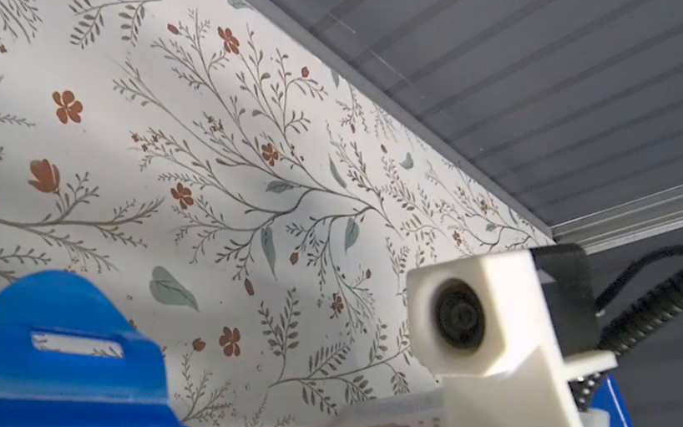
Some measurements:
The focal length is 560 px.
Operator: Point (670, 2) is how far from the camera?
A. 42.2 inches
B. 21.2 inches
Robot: B. 21.2 inches
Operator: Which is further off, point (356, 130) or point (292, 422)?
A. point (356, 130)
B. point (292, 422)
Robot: A. point (356, 130)
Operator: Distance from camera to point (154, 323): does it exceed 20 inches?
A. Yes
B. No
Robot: B. No
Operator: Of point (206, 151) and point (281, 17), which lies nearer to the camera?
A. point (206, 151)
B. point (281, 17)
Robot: A. point (206, 151)
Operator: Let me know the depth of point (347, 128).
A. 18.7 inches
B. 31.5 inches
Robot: A. 18.7 inches
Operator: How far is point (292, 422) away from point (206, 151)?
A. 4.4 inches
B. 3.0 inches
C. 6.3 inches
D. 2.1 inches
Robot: C. 6.3 inches
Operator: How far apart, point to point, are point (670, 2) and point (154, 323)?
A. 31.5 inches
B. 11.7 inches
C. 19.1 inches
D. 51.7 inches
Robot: C. 19.1 inches
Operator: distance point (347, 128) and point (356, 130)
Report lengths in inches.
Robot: 0.4 inches
